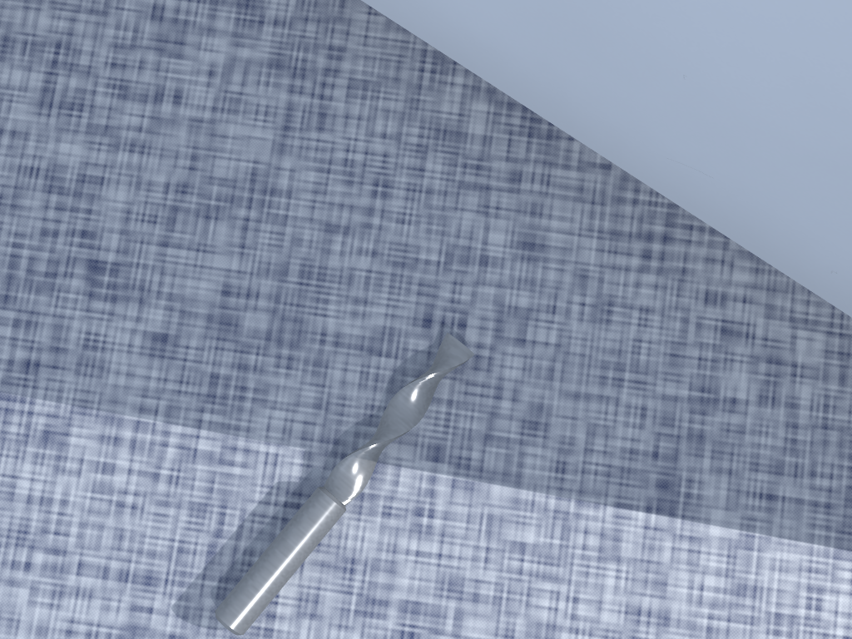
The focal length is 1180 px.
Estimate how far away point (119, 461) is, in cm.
29.6
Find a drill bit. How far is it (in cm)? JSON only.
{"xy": [334, 496], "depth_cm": 28.8}
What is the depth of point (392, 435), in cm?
28.9
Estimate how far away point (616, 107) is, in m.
0.28
